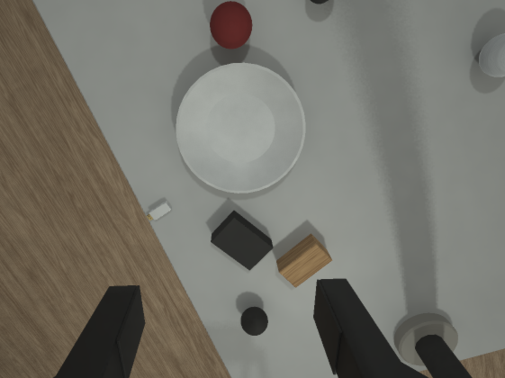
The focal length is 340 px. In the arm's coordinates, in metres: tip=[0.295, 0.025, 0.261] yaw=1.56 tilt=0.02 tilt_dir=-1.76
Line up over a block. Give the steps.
Block: at (241, 240)
Spot straight below the gripper: (230, 129)
Error right in the image ≈ 0.012 m
Error up in the image ≈ -0.138 m
Image right, in the arm's axes = (cos(yaw), sin(yaw)) = (cos(1.56), sin(1.56)) = (0.011, 1.000)
Image up, in the arm's axes = (-sin(yaw), cos(yaw)) = (-1.000, 0.011)
Move = error right × image right + error up × image up = 0.012 × (0.011, 1.000) + (-0.138) × (-1.000, 0.011) = (0.138, 0.010) m
Target = tip + move = (0.295, 0.025) + (0.138, 0.010) = (0.433, 0.035) m
Length of the move = √(0.138² + 0.010²) = 0.138 m
Already lined up (within 0.02 m)? 0.138 ≥ 0.02, so no
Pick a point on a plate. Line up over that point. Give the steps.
Plate: at (240, 128)
Spot straight below the gripper: (230, 129)
Error right in the image ≈ 0.012 m
Error up in the image ≈ 0.001 m
Image right, in the arm's axes = (cos(yaw), sin(yaw)) = (cos(1.56), sin(1.56)) = (0.011, 1.000)
Image up, in the arm's axes = (-sin(yaw), cos(yaw)) = (-1.000, 0.011)
Move = error right × image right + error up × image up = 0.012 × (0.011, 1.000) + 0.001 × (-1.000, 0.011) = (-0.001, 0.012) m
Target = tip + move = (0.295, 0.025) + (-0.001, 0.012) = (0.294, 0.037) m
Length of the move = √((-0.001)² + 0.012²) = 0.012 m
Already lined up (within 0.02 m)? 0.012 < 0.02, so yes
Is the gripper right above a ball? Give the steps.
Ball: at (230, 24)
Spot straight below the gripper: (230, 129)
Error right in the image ≈ 0.003 m
Error up in the image ≈ 0.106 m
Image right, in the arm's axes = (cos(yaw), sin(yaw)) = (cos(1.56), sin(1.56)) = (0.011, 1.000)
Image up, in the arm's axes = (-sin(yaw), cos(yaw)) = (-1.000, 0.011)
Move = error right × image right + error up × image up = 0.003 × (0.011, 1.000) + 0.106 × (-1.000, 0.011) = (-0.106, 0.004) m
Target = tip + move = (0.295, 0.025) + (-0.106, 0.004) = (0.189, 0.029) m
Length of the move = √((-0.106)² + 0.004²) = 0.106 m
Lined up (within 0.02 m)? 0.106 ≥ 0.02, so no
